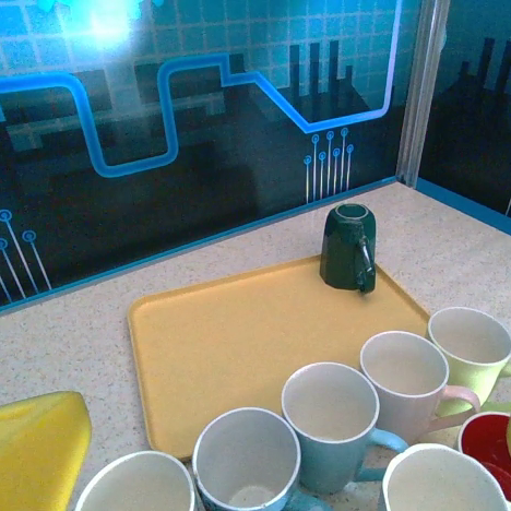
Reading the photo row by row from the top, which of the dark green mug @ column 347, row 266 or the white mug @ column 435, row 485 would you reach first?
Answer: the dark green mug
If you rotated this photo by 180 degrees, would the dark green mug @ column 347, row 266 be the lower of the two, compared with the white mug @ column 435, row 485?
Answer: yes
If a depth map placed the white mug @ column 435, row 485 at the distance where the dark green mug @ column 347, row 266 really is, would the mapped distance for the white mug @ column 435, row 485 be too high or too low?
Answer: too high
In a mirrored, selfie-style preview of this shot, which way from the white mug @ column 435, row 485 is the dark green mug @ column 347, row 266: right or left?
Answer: right
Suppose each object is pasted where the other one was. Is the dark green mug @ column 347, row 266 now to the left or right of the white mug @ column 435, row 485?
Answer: right
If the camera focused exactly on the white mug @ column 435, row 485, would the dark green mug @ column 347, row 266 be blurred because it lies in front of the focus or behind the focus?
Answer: behind the focus
